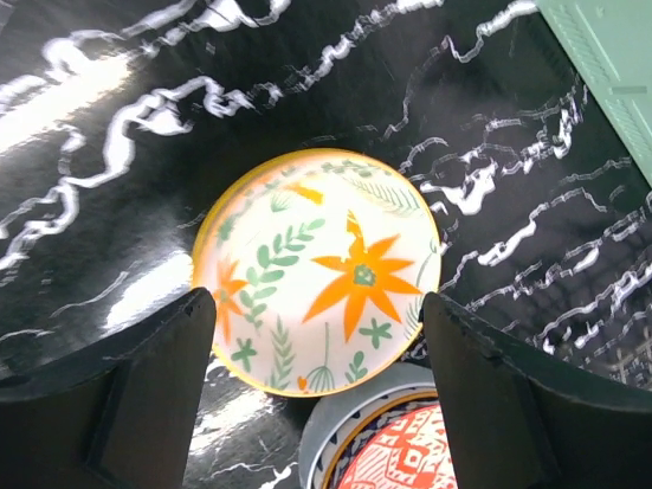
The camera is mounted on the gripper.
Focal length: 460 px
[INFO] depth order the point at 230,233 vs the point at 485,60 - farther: the point at 485,60
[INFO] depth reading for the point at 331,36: 25.1 cm
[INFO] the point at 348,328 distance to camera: 22.2 cm
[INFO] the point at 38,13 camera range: 20.5 cm
